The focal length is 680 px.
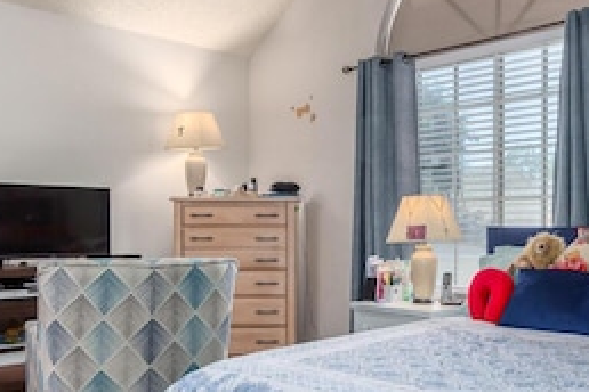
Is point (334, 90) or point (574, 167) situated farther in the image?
point (334, 90)

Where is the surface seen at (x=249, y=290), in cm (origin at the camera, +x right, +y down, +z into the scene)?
(-30, 66, 469)

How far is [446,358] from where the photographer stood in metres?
2.26

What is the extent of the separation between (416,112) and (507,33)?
79 centimetres

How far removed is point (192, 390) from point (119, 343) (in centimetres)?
49

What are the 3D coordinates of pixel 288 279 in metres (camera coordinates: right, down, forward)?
(-0.03, 0.59, 4.70)

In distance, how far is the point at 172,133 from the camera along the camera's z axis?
5.09 metres

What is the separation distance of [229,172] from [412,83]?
1.82m

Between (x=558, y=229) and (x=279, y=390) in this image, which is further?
(x=558, y=229)

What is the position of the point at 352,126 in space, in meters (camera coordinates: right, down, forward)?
(0.42, -0.48, 4.75)

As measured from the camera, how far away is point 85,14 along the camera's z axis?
477 centimetres

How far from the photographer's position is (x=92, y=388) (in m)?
2.49

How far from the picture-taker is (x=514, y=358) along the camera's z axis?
2.24 metres

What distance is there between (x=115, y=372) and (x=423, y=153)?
2638 millimetres

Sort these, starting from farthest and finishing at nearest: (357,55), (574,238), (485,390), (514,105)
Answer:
(357,55) → (514,105) → (574,238) → (485,390)

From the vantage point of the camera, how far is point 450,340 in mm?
2589

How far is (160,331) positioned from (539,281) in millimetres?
1612

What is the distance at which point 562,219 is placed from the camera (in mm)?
3478

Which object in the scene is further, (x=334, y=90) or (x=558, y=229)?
(x=334, y=90)

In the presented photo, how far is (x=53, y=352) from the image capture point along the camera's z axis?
2456 millimetres

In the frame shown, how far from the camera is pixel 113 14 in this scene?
4837 mm

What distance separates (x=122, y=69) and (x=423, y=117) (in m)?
2.20

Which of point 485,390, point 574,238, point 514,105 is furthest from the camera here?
point 514,105
